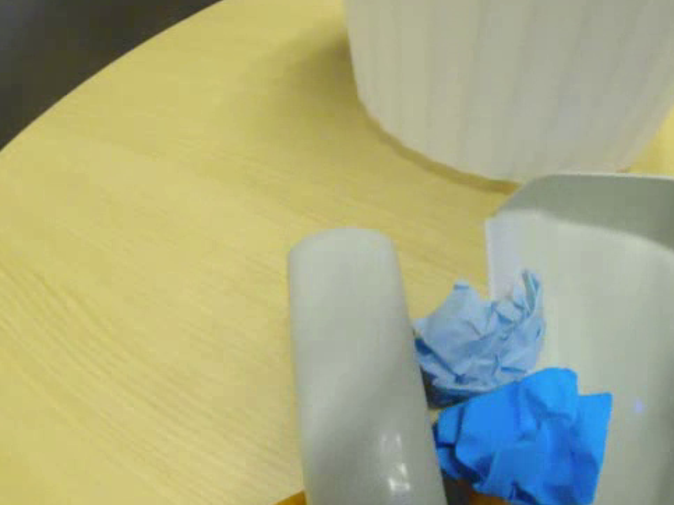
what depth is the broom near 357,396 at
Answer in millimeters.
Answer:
113 millimeters
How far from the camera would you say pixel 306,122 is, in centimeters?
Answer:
28.5 centimeters
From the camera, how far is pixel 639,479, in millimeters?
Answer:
128 millimeters
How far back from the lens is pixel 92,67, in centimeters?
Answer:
35.9 centimeters
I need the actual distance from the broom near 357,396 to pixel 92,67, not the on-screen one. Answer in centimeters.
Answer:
43.3 centimeters
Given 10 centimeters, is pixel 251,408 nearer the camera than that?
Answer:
Nope
